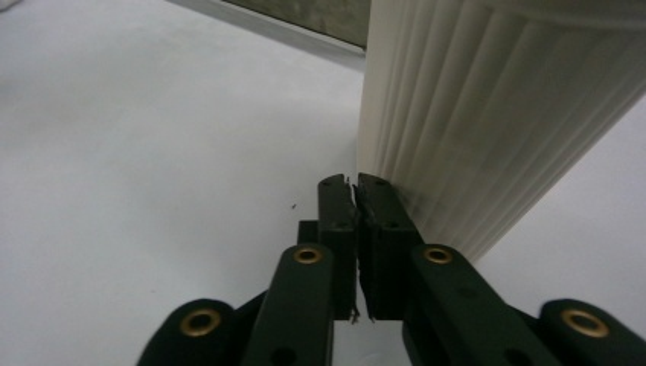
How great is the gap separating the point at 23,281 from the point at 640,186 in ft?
0.95

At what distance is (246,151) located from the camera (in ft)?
0.59

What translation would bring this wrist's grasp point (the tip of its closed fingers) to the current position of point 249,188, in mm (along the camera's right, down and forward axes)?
(-46, -4, 54)

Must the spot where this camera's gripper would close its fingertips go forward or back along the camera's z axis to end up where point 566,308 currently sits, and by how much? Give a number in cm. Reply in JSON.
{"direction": "back", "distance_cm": 5.4}

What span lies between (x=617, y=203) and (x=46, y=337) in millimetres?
256

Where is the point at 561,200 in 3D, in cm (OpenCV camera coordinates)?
(11.5, 0.9, 15.8)

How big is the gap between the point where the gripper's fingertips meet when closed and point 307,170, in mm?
63

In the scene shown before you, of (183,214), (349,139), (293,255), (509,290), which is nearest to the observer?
(293,255)

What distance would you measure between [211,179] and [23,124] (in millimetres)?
130

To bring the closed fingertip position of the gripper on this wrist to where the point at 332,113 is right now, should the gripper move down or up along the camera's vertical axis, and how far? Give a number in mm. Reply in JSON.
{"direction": "up", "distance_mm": 47}

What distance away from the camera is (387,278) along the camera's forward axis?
0.252ft

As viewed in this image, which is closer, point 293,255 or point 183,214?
point 293,255

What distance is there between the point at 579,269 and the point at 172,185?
191 mm

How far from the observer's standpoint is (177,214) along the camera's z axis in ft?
0.52

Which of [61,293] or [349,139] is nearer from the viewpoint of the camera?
[61,293]

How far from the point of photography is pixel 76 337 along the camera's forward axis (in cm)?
12.9

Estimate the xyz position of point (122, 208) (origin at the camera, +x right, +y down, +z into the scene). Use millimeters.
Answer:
(-98, 13, 162)

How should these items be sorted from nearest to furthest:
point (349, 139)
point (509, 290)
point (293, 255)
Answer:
1. point (293, 255)
2. point (509, 290)
3. point (349, 139)

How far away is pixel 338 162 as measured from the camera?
17.4 centimetres

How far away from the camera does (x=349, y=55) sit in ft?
0.74

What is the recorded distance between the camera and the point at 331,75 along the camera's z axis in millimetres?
214

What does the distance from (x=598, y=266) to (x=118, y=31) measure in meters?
0.33

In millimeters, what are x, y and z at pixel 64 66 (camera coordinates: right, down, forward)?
(-180, -81, 230)

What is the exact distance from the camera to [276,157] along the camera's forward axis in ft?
0.58

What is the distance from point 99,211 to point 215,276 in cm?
7.2

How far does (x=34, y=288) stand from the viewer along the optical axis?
14.1 centimetres
